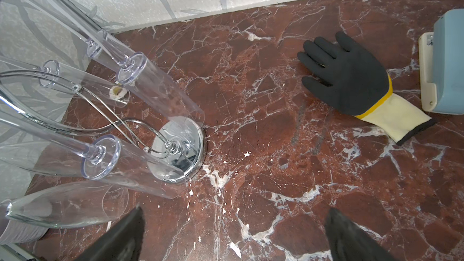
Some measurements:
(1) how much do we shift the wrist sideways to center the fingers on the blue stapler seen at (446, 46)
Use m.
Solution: Close to 0.327 meters to the right.
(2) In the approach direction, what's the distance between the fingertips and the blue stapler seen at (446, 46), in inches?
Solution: Roughly 8.7 inches ahead of the tips.
